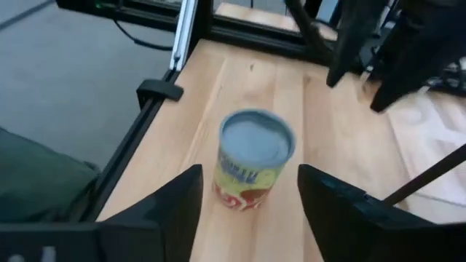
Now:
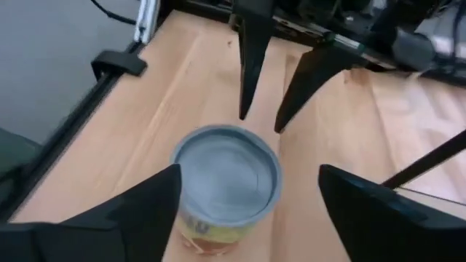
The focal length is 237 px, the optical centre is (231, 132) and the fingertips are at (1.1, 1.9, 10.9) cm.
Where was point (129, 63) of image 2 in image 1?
[168, 90]
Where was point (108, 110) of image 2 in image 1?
[155, 132]
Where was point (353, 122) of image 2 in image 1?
[367, 134]
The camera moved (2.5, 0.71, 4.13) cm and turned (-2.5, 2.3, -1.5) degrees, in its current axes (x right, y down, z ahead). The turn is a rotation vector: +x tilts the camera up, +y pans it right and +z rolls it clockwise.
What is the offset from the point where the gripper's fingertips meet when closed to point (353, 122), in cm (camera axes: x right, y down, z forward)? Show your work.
In image 1: (367, 134)
Lens distortion: small
With the camera's turn undone = (367, 134) rotated by (2.5, -2.3, 1.5) degrees = (355, 127)
Shift in y = 127 − 122 = 5 px, too small to triangulate
Depth by eye ≈ 30.1 cm
Right of the camera = (x − centre x) × depth / focal length = (353 − 231) × 30.1 / 237 = 15.5 cm
Down from the camera = (y − centre y) × depth / focal length = (122 − 132) × 30.1 / 237 = -1.3 cm
Offset = (right, down, depth) − fingertips = (15.5, -1.3, 30.1) − (1.1, 1.9, 10.9) = (14.4, -3.2, 19.2) cm
If I closed now, would that point be between the fingertips? no
